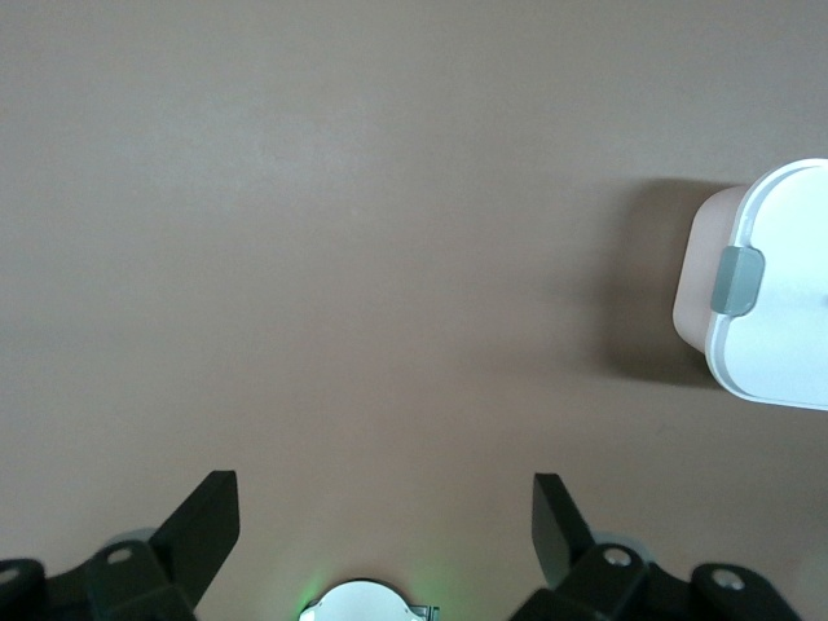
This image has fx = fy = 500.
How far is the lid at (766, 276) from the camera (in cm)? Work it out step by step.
Real size ≈ 22.3 cm
Edge pixels: (766, 175), (766, 401)
Size in pixels = 401 - 175 = 226 px
Distance from the camera = focal length * real size / size in pixels = 500 * 22.3 / 226 = 49.3 cm
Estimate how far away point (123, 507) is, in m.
0.720
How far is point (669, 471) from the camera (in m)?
0.676
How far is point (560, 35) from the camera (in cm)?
57.2
